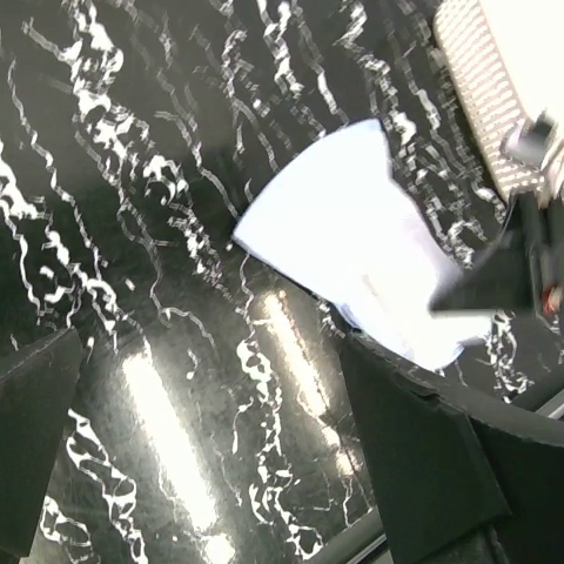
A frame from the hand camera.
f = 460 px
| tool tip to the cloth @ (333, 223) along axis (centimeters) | 27.2 |
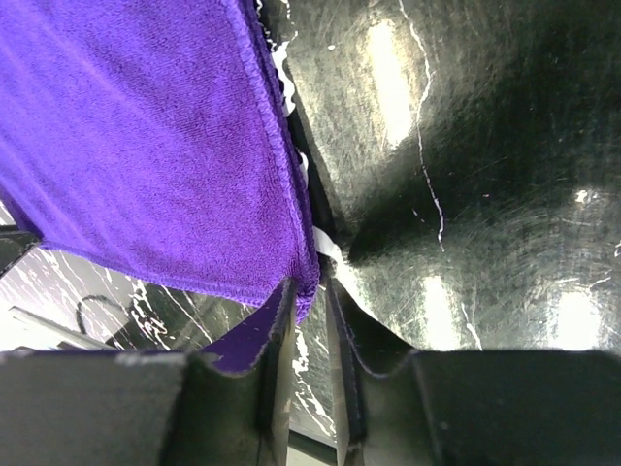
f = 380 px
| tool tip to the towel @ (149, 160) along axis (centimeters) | 5.4 |
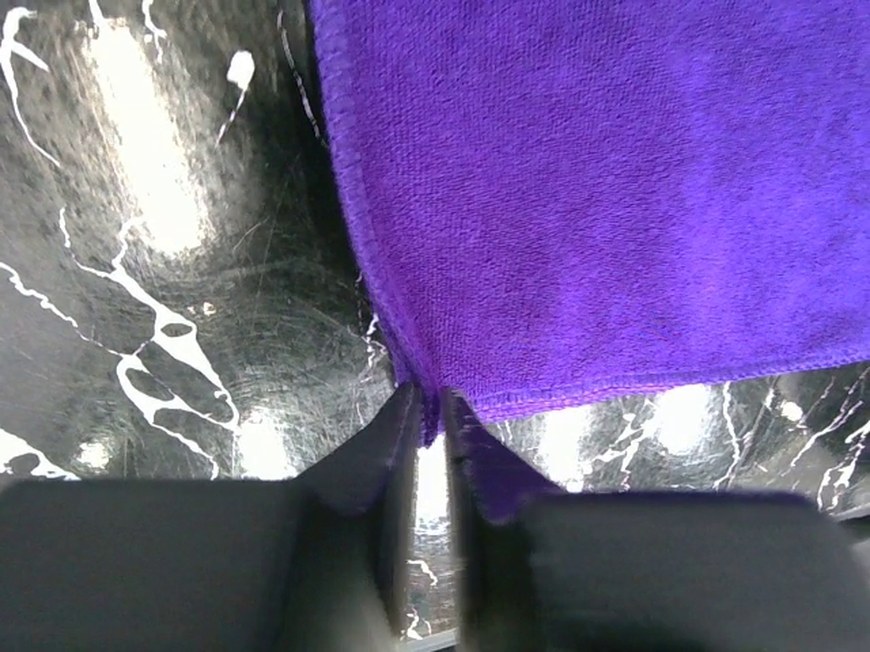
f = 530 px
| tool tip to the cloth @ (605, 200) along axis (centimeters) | 3.4 |
